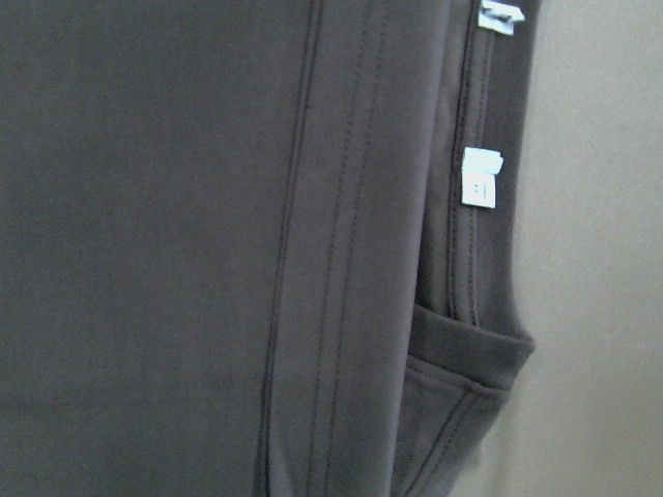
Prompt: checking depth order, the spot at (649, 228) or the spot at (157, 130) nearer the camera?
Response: The spot at (157, 130) is closest.

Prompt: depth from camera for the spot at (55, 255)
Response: Around 14.6 centimeters.

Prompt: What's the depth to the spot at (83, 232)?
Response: Maybe 14.7 centimeters.

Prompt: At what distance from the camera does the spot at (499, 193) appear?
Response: The camera is 16.1 centimeters from the spot at (499, 193).

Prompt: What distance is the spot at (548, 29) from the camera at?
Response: Around 16.4 centimeters.

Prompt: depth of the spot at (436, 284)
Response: 15.9 centimeters, roughly.

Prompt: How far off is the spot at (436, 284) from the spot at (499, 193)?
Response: approx 3.7 centimeters

